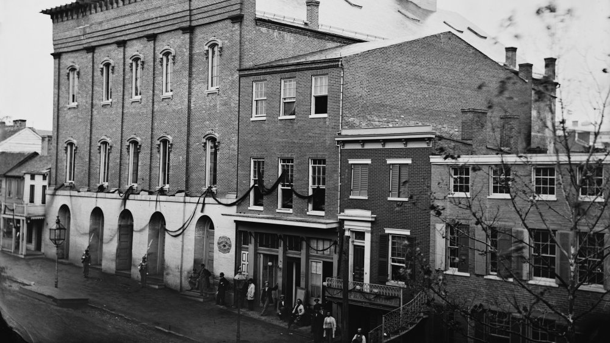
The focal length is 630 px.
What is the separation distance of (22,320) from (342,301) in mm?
10071

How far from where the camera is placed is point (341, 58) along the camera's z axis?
2420 centimetres

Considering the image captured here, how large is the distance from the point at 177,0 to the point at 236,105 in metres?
7.61

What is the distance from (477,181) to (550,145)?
20.1 feet

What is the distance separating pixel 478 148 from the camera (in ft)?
81.2

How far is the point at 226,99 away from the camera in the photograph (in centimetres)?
2888

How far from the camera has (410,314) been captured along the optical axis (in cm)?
2047

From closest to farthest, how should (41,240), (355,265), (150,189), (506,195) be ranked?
1. (506,195)
2. (355,265)
3. (150,189)
4. (41,240)

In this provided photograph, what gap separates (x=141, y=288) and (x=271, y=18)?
14.5 metres

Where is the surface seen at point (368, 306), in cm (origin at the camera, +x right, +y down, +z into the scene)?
(216, 463, 2169)

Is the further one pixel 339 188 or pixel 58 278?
pixel 58 278

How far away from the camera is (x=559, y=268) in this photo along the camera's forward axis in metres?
17.8

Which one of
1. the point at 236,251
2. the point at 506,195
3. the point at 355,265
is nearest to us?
the point at 506,195

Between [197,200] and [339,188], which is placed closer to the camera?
[339,188]

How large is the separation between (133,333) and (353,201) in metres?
9.38

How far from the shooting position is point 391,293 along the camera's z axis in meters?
21.5

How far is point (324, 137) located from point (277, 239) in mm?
4821

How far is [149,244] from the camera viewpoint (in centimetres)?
3275

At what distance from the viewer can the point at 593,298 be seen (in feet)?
55.6

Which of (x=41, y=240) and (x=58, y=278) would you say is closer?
(x=58, y=278)

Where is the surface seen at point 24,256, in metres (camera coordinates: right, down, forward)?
(-16.19, 4.92, 36.56)

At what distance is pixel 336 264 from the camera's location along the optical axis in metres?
23.6

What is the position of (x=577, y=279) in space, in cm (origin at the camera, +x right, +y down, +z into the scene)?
(708, 282, 1645)
